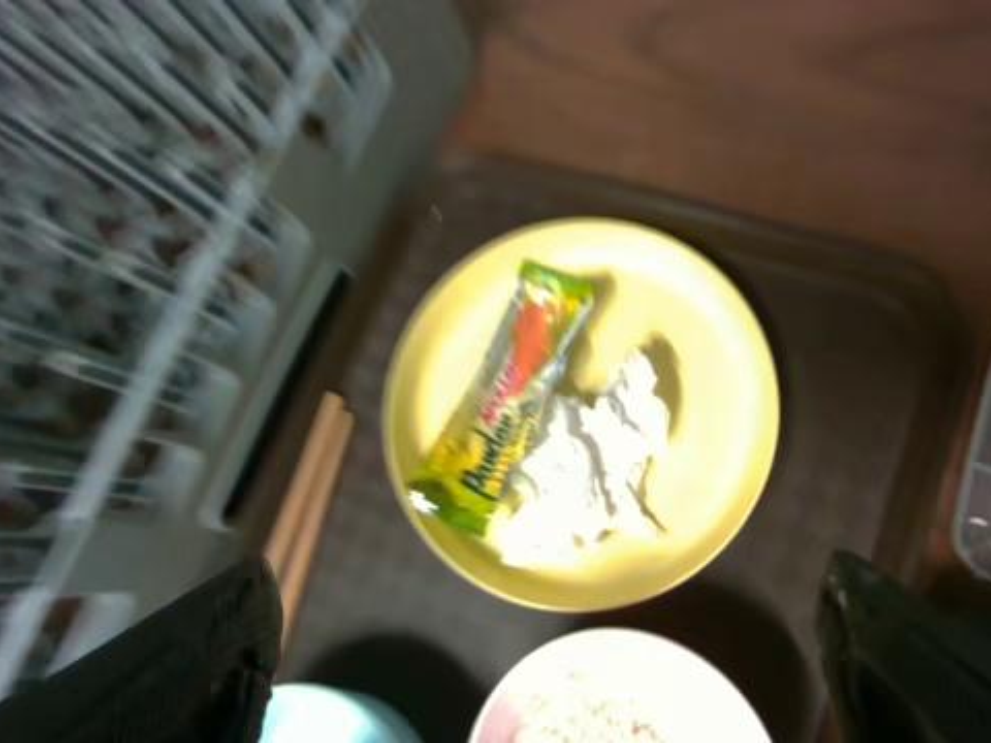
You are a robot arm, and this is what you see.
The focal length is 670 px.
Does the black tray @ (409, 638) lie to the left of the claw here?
Yes
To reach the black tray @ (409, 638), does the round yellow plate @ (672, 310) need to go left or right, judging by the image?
left
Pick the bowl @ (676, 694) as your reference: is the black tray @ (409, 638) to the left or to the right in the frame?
left
